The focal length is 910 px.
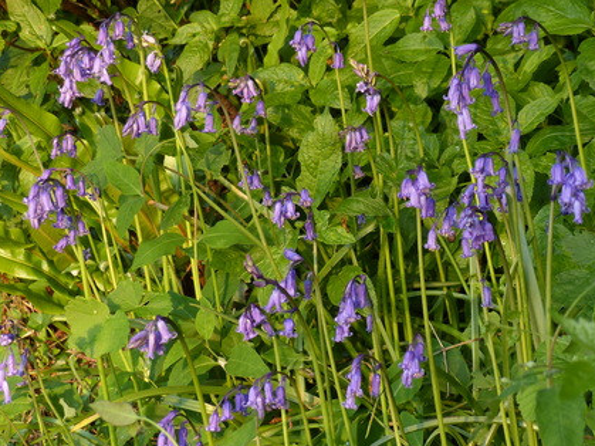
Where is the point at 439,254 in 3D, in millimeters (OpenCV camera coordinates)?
(428, 96, 2739)

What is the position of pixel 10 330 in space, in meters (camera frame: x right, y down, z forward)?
(-1.14, 0.42, 3.72)

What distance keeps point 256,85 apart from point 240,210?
0.42 metres

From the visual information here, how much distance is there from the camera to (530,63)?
9.09ft

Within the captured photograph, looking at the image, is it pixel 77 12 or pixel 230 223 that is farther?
pixel 77 12

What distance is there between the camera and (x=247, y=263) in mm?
2374

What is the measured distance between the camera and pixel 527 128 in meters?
2.38

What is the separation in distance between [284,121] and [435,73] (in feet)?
1.80

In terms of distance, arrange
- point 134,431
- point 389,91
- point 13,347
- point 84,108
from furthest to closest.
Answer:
point 84,108
point 389,91
point 13,347
point 134,431

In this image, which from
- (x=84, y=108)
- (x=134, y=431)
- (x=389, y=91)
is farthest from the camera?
(x=84, y=108)

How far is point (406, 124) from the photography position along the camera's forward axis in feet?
8.98

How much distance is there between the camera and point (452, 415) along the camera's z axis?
97.4 inches

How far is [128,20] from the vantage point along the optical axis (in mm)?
2891

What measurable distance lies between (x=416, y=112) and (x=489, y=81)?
2.95 ft

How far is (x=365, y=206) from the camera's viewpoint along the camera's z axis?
2.35 meters

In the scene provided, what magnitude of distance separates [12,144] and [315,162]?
161cm

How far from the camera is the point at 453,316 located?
2714mm

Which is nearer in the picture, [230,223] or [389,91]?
[230,223]

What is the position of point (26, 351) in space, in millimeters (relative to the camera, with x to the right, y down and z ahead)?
(-744, 352, 2574)

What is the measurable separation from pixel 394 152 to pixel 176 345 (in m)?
0.81

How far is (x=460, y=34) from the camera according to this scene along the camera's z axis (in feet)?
9.53

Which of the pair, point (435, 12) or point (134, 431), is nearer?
point (134, 431)

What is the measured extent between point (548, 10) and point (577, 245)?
2.87 ft
